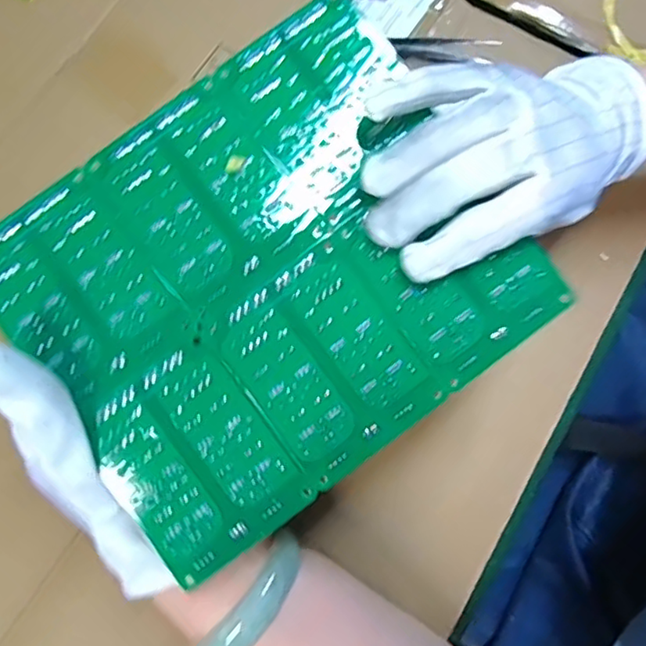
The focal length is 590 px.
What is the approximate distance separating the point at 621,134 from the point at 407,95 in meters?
0.129

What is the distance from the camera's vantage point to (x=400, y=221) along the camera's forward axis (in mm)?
246

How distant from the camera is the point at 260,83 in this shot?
0.259 m

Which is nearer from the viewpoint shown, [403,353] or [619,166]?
[403,353]

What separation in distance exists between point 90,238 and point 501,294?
18.2 cm

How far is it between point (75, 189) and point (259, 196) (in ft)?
0.266

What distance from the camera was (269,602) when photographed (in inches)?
11.16

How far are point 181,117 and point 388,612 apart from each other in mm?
260

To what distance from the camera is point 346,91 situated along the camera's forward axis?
25.8 cm

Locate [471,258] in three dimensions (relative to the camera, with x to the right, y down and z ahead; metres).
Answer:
(0.062, -0.027, 0.249)

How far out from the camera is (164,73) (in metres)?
0.407

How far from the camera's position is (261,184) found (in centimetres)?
25.7

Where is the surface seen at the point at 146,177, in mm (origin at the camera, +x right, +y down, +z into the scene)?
(-77, -64, 255)

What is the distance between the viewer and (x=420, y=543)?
344 millimetres

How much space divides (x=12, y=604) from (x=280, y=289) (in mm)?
250

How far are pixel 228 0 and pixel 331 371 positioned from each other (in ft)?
1.034

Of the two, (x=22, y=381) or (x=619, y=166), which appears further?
(x=619, y=166)

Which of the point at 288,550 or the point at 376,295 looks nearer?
the point at 376,295

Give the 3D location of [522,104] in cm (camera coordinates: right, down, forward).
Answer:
(8.5, -9.3, 25.0)

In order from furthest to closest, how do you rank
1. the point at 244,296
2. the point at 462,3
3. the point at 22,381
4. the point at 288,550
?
the point at 462,3 → the point at 288,550 → the point at 244,296 → the point at 22,381

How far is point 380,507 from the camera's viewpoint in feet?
1.140

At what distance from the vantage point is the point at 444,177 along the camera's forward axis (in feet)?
0.788

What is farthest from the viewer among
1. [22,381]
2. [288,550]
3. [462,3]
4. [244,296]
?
[462,3]
